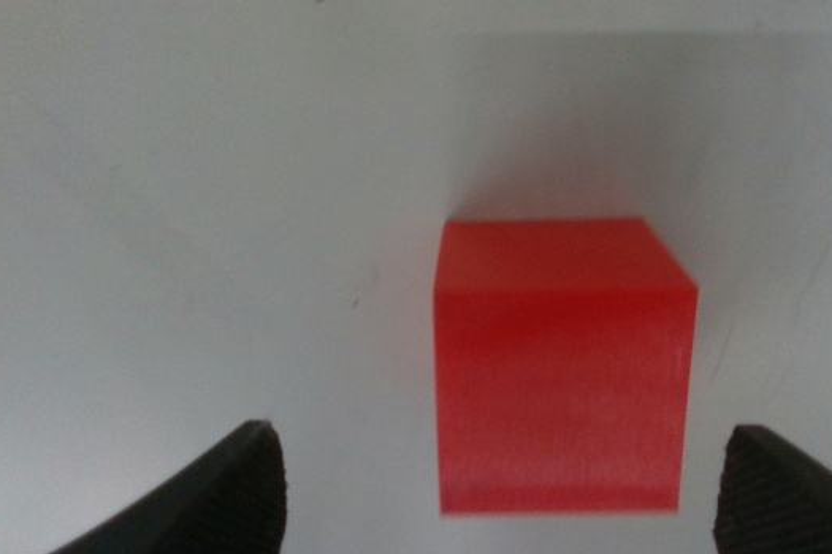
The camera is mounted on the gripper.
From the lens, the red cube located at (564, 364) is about 12.9 cm away.
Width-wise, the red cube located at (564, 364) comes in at 4.6 cm.
